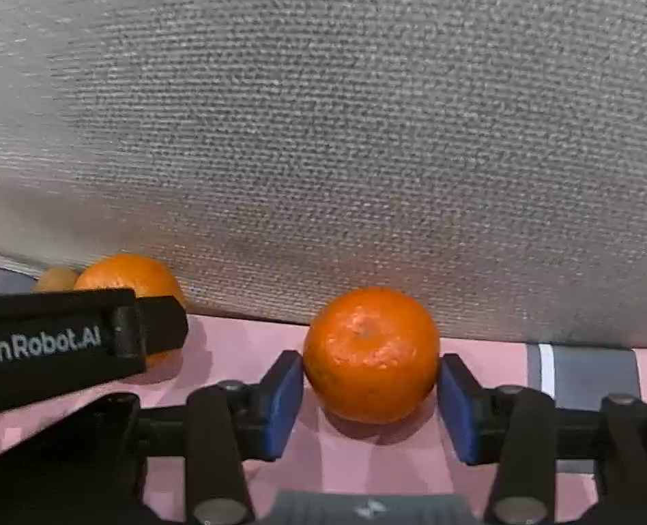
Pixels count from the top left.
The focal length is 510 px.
The camera is separated from the surface at (491, 230) by 14.1 centimeters.
Of the surface at (322, 129) and the surface at (524, 12), the more distant from the viewpoint is the surface at (322, 129).
The surface at (231, 174) is at a depth of 15.0 centimeters.
The estimated depth of the surface at (422, 449) from the camera is 15.4 centimeters.
Looking through the camera, the surface at (570, 252) is about 13.8 centimeters away.
In this image, the depth of the surface at (610, 458) is roughly 6.9 centimeters.
